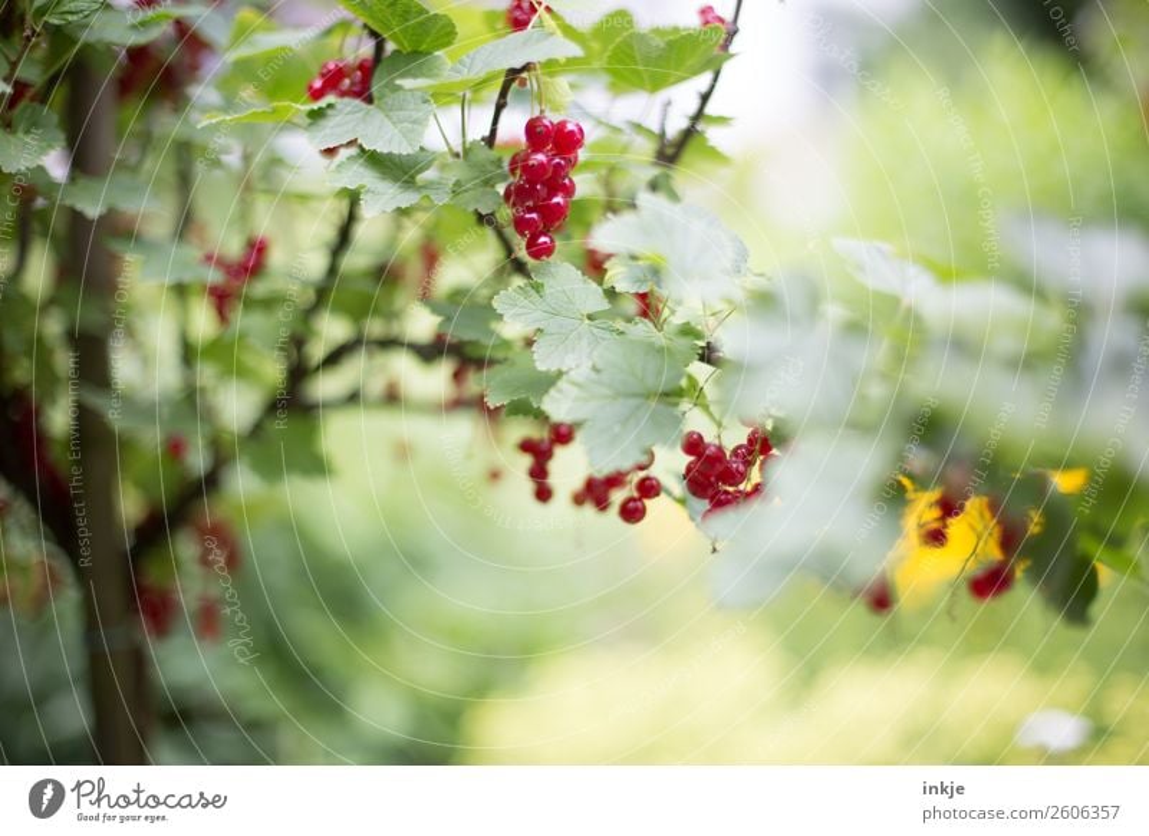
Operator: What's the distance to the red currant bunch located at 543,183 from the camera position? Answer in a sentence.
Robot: I'd say 49.9 centimeters.
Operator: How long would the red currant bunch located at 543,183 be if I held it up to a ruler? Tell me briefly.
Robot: 4.7 centimeters, roughly.
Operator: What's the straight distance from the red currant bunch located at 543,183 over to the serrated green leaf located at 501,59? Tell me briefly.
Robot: About 4.5 centimeters apart.
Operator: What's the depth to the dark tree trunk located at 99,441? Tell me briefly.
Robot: Depth: 73.9 centimeters.
